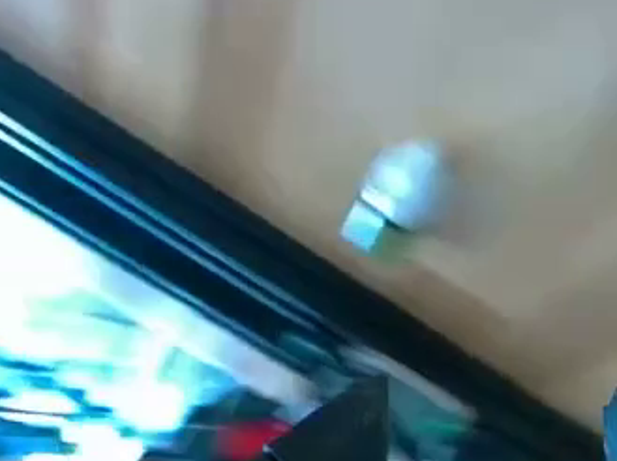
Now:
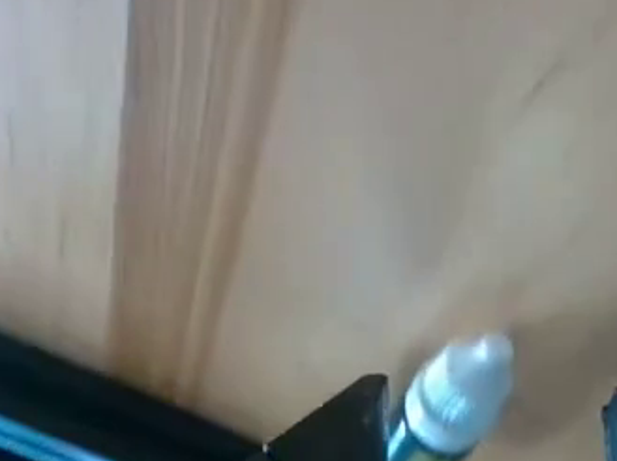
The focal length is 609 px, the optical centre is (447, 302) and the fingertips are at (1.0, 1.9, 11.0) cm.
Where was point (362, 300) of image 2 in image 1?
[357, 112]
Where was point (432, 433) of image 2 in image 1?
[391, 209]
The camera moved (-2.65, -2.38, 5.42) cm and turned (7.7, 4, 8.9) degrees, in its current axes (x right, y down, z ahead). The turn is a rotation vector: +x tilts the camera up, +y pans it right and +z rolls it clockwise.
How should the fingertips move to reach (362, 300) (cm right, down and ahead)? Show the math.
Match in image 1: (357, 112)
Lens distortion: small
With the camera's turn undone = (357, 112) rotated by (-7.7, -4, -8.9) degrees = (295, 215)
Disparity in y = 215 - 300 = -85 px
Pixels from centre = 215 - 302 = -87 px
Depth = (focal length × move down - pixels from centre × move ahead) / disparity = (609 × (-2.38) - (-87) × 5.42) / (-85) = (-1449.42 - (-471.54)) / (-85) = -977.88 / (-85) = 11.5 cm
Right of the camera = (x - centre x) × depth / focal length = (362 - 447) × 11.5 / 609 = -1.6 cm
Down from the camera = (y - centre y) × depth / focal length = (300 - 302) × 11.5 / 609 = 0.0 cm
From the fingertips = (right, down, depth) - fingertips = (-1.6, 0.0, 11.5) - (1.0, 1.9, 11.0) = (-2.6, -1.9, 0.5) cm
Between the fingers? maybe
